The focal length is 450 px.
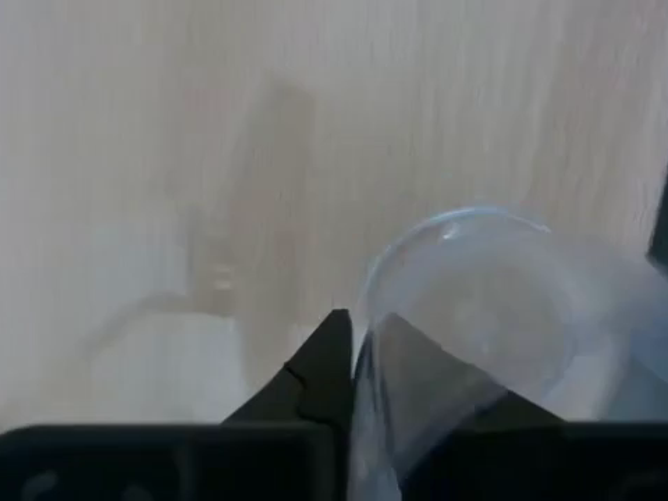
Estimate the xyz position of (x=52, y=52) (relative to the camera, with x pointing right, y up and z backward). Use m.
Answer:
(-0.090, 0.063, -0.141)

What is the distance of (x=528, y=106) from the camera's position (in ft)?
0.46

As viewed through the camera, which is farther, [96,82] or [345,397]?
[96,82]

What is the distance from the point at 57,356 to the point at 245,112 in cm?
11.8

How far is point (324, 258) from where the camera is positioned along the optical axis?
15.5 centimetres

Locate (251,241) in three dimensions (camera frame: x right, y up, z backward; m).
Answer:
(-0.028, 0.003, -0.154)

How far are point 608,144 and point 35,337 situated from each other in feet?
0.70

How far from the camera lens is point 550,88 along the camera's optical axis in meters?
0.14

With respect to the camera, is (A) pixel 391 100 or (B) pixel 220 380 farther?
(B) pixel 220 380

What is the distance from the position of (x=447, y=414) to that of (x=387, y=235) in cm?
9.6

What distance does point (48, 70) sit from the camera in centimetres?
14.2

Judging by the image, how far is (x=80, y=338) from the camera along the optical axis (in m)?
0.17

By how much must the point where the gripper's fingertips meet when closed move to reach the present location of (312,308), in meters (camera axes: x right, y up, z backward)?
(-0.015, 0.000, -0.050)

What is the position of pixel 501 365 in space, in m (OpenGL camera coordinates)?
(0.059, -0.040, -0.158)

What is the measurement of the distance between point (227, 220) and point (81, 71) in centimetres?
6.6

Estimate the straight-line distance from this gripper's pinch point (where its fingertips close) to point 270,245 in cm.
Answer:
5.8

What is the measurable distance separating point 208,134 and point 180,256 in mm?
43

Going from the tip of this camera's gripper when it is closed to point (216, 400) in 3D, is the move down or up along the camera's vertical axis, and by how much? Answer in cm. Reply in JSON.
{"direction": "down", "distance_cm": 3.7}

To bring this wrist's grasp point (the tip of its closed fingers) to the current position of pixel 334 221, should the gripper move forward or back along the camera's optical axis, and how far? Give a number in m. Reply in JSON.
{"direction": "forward", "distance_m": 0.042}

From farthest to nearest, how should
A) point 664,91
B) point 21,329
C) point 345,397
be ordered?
point 21,329 → point 664,91 → point 345,397

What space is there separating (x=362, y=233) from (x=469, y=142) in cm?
4.5

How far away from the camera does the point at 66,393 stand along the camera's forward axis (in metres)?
0.17

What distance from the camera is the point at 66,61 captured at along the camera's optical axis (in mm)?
141

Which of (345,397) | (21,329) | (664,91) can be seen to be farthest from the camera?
(21,329)

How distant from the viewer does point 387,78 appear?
141mm

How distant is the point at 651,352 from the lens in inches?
6.18
